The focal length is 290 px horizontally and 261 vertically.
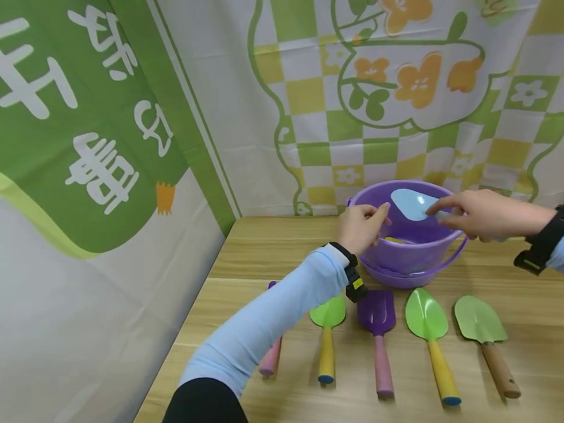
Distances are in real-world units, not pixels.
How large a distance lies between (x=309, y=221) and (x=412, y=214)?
379mm

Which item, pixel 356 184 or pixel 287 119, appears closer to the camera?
pixel 287 119

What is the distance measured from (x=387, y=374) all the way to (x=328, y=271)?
235 mm

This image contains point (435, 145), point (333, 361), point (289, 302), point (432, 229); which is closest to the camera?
point (289, 302)

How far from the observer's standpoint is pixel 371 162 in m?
0.638

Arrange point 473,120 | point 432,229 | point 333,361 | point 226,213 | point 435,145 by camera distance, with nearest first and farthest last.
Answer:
1. point 333,361
2. point 473,120
3. point 435,145
4. point 432,229
5. point 226,213

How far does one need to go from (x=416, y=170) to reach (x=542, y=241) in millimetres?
401

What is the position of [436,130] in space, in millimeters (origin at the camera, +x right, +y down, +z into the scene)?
(332, -192, 592)

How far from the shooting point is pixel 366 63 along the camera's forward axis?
0.507 meters

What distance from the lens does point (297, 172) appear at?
2.315ft

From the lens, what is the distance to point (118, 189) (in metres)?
0.499

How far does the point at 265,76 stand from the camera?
0.540 meters

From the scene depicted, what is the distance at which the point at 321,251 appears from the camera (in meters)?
0.399

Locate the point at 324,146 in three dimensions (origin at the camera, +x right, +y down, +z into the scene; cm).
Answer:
(9.7, -16.1, 63.5)

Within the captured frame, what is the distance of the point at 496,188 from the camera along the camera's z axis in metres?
0.673

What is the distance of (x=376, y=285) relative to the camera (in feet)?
1.928

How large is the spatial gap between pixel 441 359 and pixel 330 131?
1.650ft

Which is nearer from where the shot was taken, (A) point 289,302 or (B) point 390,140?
(A) point 289,302

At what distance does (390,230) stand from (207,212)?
1.543 ft

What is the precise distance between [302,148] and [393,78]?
236 millimetres

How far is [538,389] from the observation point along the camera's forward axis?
14.82 inches

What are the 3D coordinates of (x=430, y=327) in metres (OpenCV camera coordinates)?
(0.266, 0.231, 0.499)

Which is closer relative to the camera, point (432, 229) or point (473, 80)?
point (473, 80)
